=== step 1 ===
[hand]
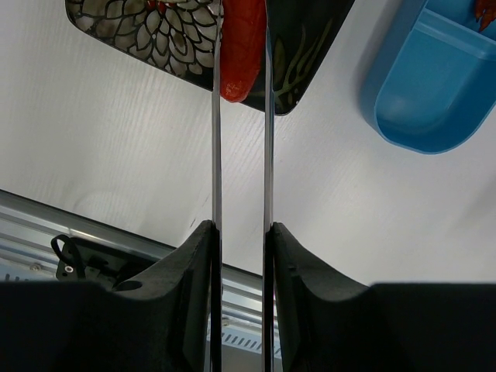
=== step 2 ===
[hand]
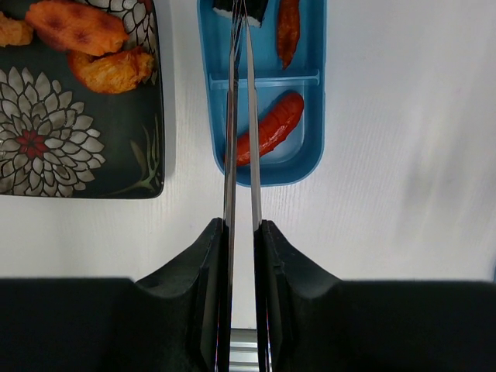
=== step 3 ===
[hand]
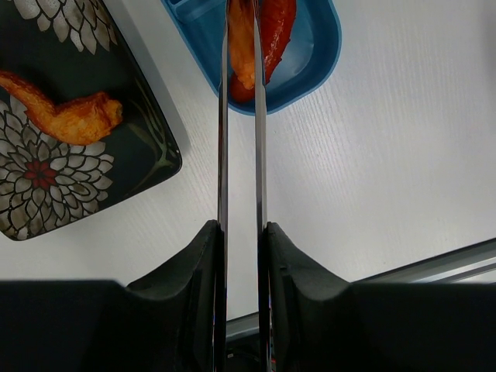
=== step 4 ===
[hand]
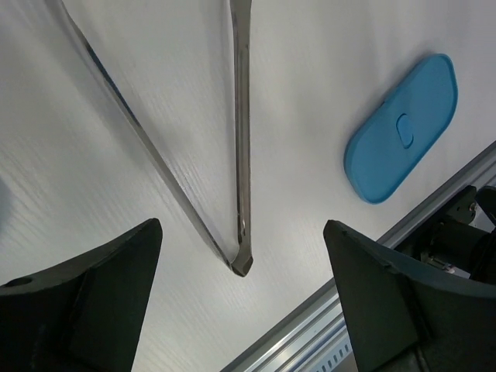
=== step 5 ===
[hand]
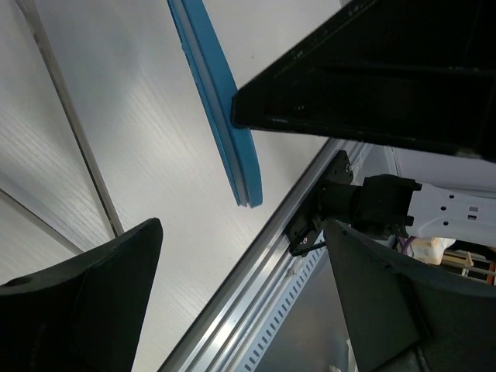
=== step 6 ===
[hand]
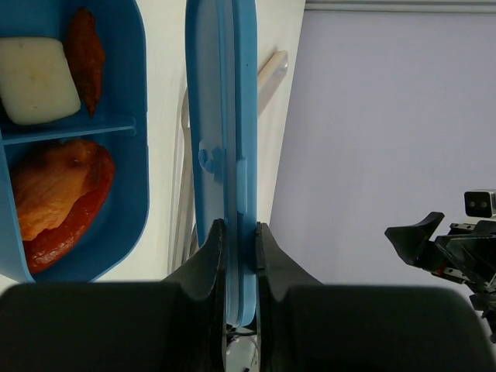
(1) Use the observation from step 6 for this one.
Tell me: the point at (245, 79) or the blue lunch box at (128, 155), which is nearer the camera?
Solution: the point at (245, 79)
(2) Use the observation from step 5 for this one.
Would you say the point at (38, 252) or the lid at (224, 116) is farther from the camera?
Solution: the point at (38, 252)
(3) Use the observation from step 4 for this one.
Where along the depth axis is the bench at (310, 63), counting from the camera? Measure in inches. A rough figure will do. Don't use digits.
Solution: ten inches
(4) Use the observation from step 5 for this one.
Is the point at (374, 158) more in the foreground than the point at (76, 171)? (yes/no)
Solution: no
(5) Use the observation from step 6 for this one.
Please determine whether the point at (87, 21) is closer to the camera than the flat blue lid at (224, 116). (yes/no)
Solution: no
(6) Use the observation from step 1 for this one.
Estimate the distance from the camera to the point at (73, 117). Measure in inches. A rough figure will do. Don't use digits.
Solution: eleven inches
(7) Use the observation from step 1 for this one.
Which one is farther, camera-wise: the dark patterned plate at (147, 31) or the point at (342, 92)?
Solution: the point at (342, 92)
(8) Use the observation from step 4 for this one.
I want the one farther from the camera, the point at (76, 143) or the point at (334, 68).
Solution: the point at (334, 68)
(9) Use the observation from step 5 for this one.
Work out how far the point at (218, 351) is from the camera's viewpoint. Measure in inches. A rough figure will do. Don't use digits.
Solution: fifteen inches
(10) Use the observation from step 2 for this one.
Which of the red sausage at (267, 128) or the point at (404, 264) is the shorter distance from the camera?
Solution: the red sausage at (267, 128)
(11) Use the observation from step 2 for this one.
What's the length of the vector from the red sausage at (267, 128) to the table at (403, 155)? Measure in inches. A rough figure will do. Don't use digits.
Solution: six inches
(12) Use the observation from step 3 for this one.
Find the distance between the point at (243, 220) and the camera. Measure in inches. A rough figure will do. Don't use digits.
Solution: twelve inches
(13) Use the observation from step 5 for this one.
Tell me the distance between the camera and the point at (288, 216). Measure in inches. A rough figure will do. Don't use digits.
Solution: eighteen inches
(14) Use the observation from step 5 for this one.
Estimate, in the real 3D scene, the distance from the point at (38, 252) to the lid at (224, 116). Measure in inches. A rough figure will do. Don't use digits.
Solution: eight inches
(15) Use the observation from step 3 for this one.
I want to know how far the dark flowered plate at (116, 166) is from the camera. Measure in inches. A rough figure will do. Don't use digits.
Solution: eleven inches
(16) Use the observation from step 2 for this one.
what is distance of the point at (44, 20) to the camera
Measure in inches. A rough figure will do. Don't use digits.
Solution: nine inches
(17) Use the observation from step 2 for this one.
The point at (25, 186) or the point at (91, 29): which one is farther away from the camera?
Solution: the point at (25, 186)
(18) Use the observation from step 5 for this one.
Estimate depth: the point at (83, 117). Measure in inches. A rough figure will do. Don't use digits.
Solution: ten inches
